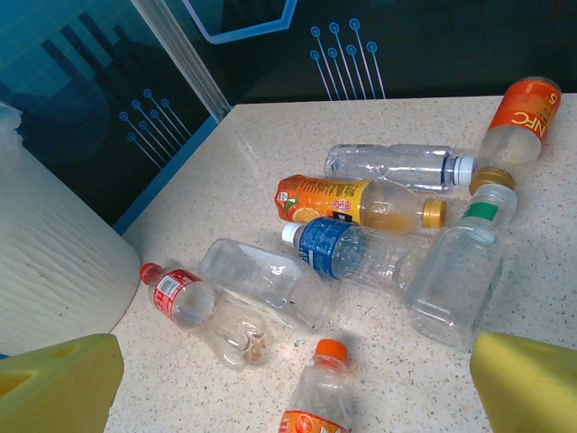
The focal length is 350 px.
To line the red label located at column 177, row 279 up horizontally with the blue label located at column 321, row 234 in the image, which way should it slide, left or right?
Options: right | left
right
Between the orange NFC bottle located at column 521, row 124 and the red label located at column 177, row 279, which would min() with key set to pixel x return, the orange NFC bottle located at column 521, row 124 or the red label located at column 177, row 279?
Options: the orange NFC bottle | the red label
the red label
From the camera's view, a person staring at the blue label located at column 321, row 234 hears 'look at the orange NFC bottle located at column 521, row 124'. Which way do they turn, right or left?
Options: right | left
right
